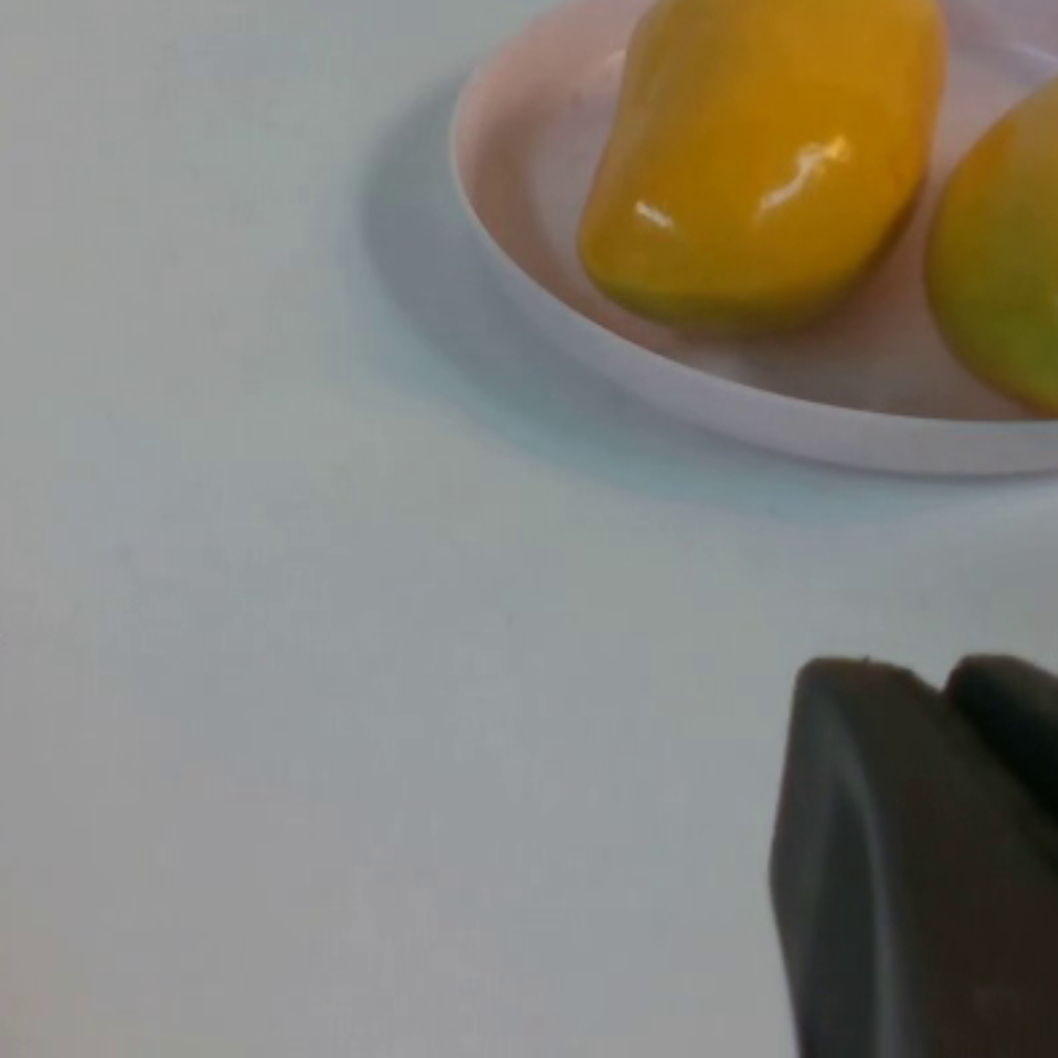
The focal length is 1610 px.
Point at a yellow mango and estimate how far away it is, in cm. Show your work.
Location: (768, 150)
Edges: (622, 88), (923, 170)
Size in the image = √((923 − 622)² + (170 − 88)²) = 312 px
Actual size ≈ 6.1 cm
Depth = focal length × actual size ÷ size in the image = 1610 × 6.1 ÷ 312 = 31.5 cm
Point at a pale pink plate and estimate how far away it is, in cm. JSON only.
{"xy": [862, 390], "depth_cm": 32.3}
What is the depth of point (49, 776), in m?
0.265
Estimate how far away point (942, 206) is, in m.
0.307
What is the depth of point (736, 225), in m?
0.299
